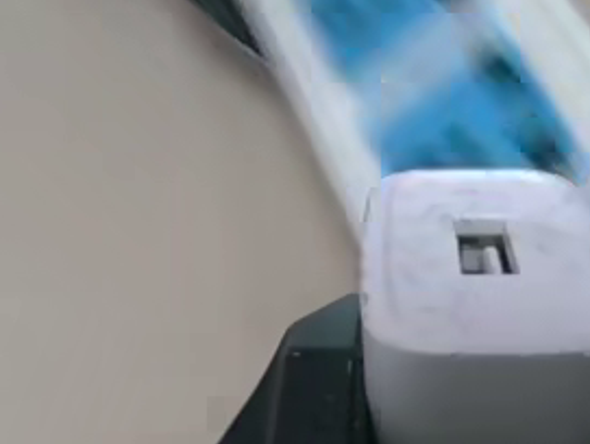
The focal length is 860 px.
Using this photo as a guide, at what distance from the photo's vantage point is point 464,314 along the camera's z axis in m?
0.070

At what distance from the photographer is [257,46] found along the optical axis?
0.219 meters

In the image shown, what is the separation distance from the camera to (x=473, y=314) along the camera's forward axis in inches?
2.74

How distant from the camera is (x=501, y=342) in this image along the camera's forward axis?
2.61 inches

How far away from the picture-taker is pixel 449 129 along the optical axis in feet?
0.571

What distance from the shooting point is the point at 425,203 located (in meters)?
0.088

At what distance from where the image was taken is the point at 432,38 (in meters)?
0.180
